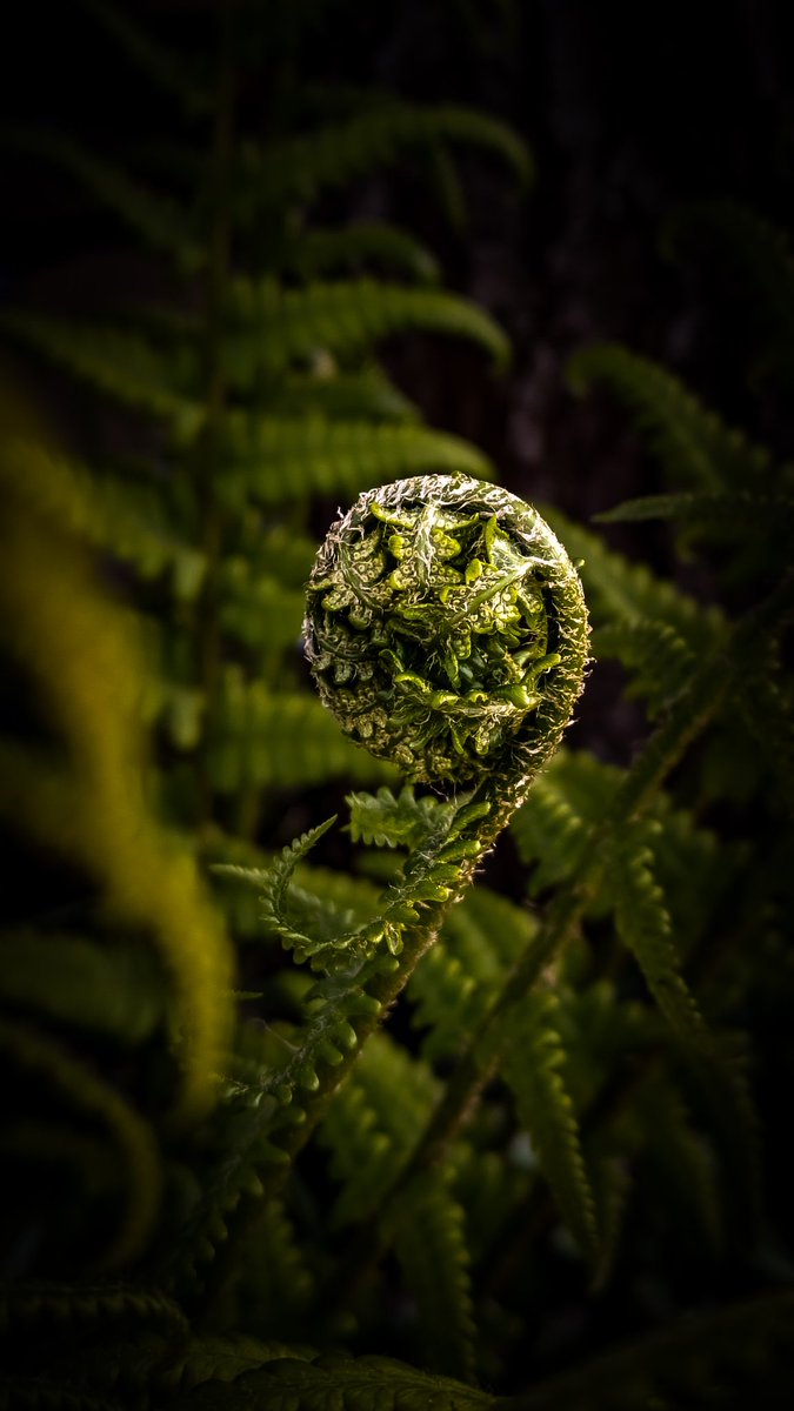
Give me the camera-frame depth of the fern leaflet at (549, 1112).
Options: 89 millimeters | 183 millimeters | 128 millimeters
183 millimeters
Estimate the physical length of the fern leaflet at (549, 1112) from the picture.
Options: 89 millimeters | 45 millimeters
45 millimeters
